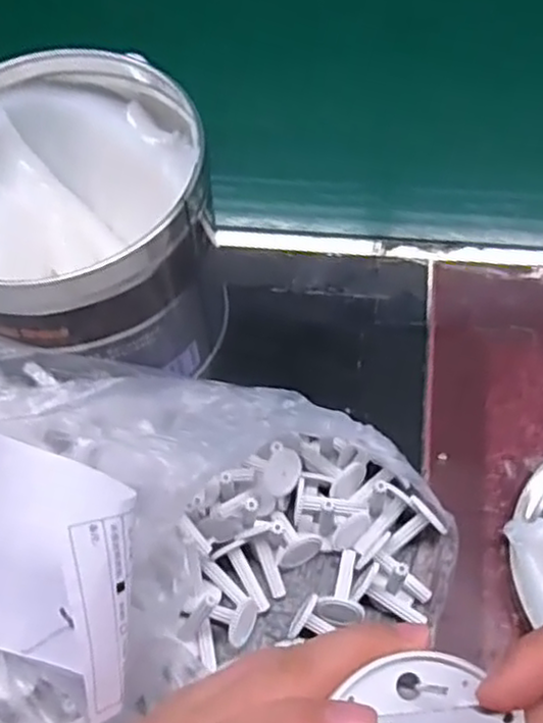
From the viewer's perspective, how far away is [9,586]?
0.804ft

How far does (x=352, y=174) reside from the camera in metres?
0.856

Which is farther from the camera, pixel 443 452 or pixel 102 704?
pixel 443 452

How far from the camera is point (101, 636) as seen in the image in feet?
0.719

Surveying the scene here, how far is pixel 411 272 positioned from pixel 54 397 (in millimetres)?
200

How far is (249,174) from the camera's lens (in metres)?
0.885

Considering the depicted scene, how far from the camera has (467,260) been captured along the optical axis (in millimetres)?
396

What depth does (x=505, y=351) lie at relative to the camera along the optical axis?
36.4 centimetres

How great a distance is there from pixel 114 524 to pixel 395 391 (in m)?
0.171

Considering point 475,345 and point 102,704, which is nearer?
point 102,704

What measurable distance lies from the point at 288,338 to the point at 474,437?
10.3 cm

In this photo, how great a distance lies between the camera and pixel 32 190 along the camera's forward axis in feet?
1.105

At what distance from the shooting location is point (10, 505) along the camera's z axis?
9.95 inches

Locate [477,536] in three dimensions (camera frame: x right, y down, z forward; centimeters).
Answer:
(8.9, 7.7, 30.8)

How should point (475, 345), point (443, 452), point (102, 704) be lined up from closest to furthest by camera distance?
point (102, 704), point (443, 452), point (475, 345)

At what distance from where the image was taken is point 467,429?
33.8 centimetres

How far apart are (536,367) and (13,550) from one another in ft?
0.833

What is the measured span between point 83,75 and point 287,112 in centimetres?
53.7

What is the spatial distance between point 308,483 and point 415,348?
97 mm

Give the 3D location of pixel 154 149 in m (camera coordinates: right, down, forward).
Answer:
(-0.052, -0.090, 0.334)

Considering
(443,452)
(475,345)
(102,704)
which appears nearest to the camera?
(102,704)

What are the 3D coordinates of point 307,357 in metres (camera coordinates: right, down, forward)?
(0.017, 0.000, 0.364)
